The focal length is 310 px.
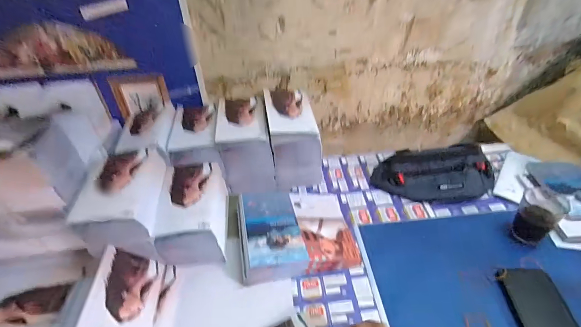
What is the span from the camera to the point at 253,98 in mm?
761

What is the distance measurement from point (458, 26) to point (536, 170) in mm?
381

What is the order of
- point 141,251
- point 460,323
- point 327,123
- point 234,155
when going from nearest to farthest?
point 460,323
point 141,251
point 234,155
point 327,123

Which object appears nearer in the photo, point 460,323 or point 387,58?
point 460,323

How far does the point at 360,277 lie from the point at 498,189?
409 millimetres

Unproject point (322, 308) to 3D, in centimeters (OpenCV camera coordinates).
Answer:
(5.2, 23.7, 50.4)

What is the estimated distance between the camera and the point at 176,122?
27.68 inches

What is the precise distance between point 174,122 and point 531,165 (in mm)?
841

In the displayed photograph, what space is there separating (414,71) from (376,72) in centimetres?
9.8

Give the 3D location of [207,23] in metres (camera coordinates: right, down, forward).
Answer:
(-0.175, -0.296, 0.653)

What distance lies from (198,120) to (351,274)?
0.468m

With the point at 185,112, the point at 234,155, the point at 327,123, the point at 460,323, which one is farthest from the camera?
the point at 327,123

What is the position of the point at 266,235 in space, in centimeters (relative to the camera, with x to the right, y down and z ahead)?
(-4.3, 13.1, 56.1)

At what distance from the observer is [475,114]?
0.894m

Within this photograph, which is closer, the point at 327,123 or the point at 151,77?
the point at 151,77

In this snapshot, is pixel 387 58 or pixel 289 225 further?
pixel 387 58

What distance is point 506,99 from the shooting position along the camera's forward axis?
33.82 inches

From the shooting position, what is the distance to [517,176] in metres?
0.708

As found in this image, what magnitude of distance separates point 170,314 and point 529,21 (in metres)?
0.990

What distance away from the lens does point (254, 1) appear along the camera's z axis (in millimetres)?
641

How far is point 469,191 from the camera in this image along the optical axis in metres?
0.674

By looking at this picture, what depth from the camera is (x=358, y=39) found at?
2.354ft

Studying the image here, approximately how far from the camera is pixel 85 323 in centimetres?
40.3
